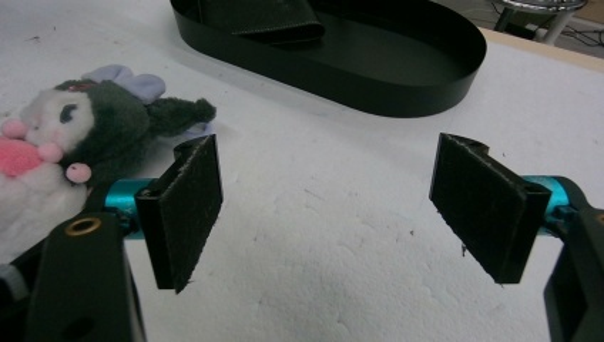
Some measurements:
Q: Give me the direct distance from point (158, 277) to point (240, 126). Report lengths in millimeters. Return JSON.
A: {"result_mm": 158}
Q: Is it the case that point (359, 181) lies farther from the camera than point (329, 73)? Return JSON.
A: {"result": false}
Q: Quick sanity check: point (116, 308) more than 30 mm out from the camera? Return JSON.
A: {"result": true}
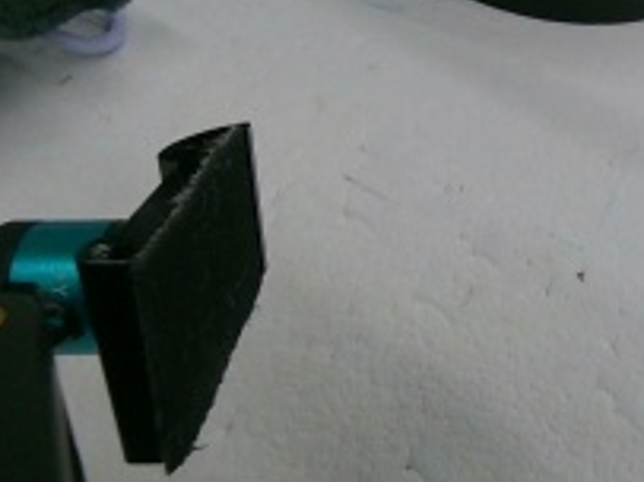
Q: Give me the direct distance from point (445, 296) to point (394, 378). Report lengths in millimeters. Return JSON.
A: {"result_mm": 24}
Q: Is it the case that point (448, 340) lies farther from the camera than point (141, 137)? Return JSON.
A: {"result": false}
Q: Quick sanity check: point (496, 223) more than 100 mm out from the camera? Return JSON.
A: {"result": true}
